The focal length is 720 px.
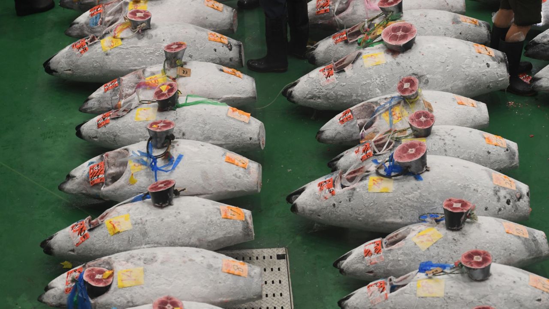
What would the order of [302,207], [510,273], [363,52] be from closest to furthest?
[510,273], [302,207], [363,52]

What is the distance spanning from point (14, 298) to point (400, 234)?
2.62 meters

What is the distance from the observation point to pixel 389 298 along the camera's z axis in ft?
13.9

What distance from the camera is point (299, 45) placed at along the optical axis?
7.21 metres

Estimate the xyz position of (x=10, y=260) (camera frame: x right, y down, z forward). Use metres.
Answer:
(-1.90, 0.76, 5.15)

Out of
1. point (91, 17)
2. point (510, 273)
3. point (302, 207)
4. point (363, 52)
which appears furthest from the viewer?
point (91, 17)

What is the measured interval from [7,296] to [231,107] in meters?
2.26

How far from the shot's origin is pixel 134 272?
4.39 meters

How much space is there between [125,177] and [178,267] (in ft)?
3.47

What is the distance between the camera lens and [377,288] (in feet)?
14.2

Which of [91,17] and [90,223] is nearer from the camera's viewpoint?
[90,223]

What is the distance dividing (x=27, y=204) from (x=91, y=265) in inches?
55.2

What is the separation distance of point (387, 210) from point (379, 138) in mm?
680

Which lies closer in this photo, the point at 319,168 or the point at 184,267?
the point at 184,267

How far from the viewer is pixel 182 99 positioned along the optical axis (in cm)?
581

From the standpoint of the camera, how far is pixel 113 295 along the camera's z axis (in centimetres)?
433

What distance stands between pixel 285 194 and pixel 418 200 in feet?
4.05

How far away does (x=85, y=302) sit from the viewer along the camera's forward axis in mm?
4332

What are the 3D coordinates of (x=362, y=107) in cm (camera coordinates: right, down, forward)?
(70, -38, 571)

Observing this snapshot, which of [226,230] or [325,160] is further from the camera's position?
[325,160]

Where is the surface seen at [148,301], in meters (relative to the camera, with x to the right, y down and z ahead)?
(-0.76, 0.88, 4.30)

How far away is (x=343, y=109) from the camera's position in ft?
20.3

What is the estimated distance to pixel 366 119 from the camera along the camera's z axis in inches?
223
